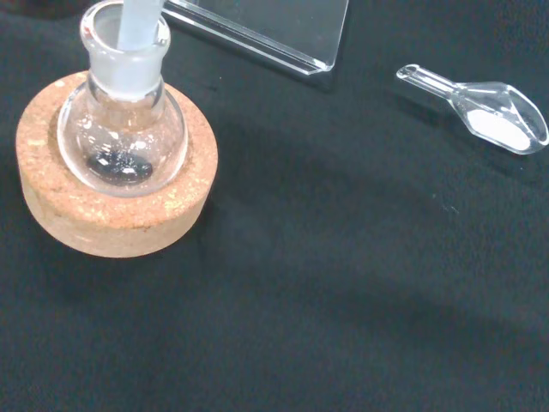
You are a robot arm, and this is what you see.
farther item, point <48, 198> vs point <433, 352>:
point <433, 352>
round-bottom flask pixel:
<121, 129>
